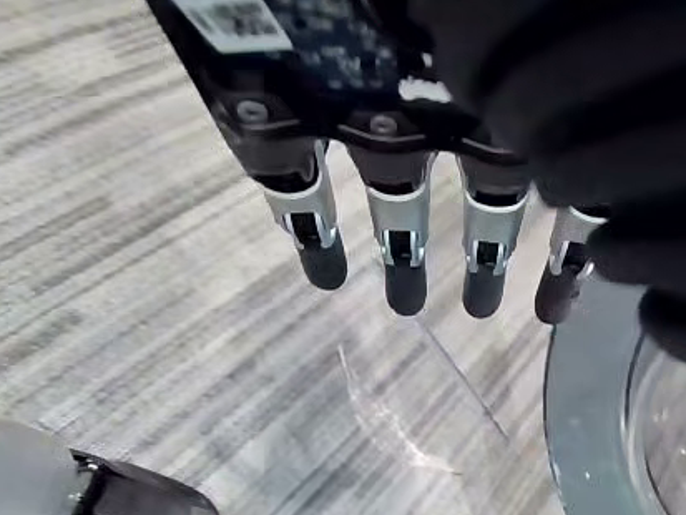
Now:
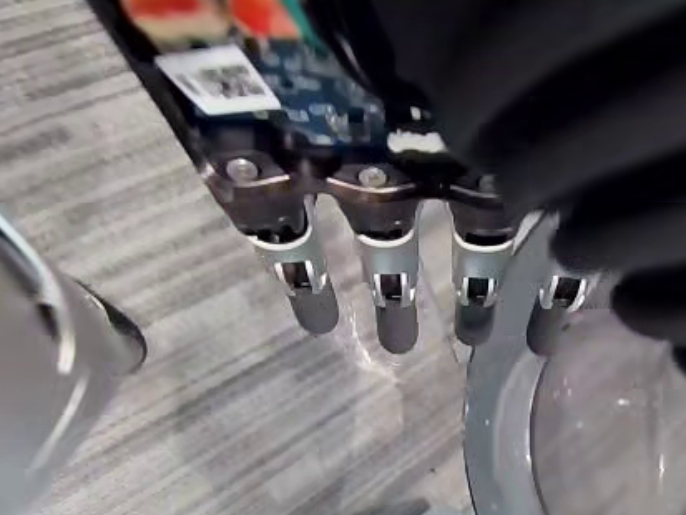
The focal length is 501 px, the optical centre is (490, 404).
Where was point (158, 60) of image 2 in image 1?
on the gripper
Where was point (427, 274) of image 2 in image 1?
[452, 355]
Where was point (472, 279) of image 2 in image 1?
on the gripper
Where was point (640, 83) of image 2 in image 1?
on the gripper
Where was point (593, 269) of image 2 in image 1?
on the gripper
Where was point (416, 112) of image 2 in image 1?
on the gripper
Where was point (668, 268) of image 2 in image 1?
on the gripper
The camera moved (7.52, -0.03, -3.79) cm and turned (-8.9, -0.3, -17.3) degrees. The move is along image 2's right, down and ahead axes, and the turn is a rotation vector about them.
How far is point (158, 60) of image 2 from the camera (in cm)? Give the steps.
Match in image 1: it moves with the camera, so can't triangulate
Depth ≈ 7.1 cm
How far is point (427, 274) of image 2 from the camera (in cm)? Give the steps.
Match in image 1: (452, 355)
Lens distortion: small
Corrected for the turn = (452, 355) rotated by (8.9, 0.3, 17.3) degrees = (482, 267)
Parallax in x = 482 - 427 = 55 px
Pixels from centre = 482 - 490 = -8 px
Depth = (focal length * move right - pixels from centre * move ahead) / parallax = (501 * 7.52 - (-8) * (-3.79)) / 55 = (3767.52 - 30.32) / 55 = 3737.2 / 55 = 67.9 cm
